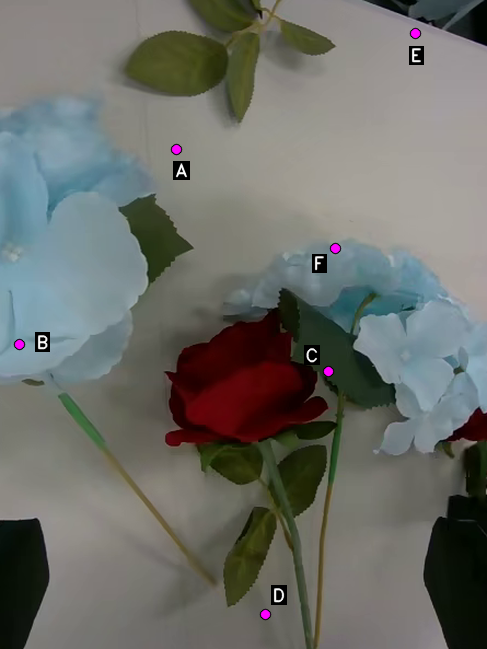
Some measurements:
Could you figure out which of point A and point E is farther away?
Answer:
Point E is the more distant one.
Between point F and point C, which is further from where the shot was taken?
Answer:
Point F is the farther one.
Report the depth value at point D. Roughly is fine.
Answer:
That's 28 cm.
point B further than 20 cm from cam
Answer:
No.
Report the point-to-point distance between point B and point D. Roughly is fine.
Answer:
About 27 cm.
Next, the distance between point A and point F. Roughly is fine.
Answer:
12 cm
